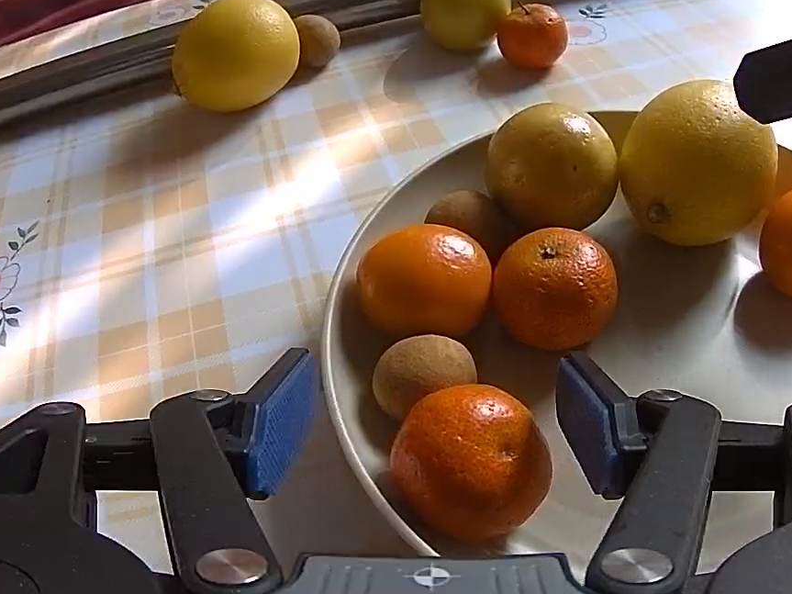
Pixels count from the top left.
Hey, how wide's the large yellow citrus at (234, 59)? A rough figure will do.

62 millimetres

